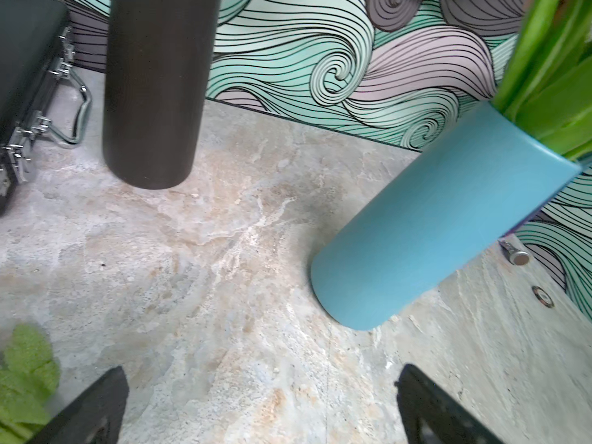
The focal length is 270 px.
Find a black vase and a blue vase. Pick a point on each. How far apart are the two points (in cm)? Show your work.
Black vase: at (165, 2), depth ≈ 19.9 cm
Blue vase: at (485, 174), depth ≈ 18.0 cm
Offset in the image plane ≈ 24.8 cm
Depth offset = 19.9 - 18.0 = 1.9 cm
Distance = √(offset in the image plane² + depth offset²) = √(24.8² + 1.9²) = 24.9 cm
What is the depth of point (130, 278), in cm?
25.4
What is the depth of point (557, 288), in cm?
55.7
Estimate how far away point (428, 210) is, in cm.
20.9
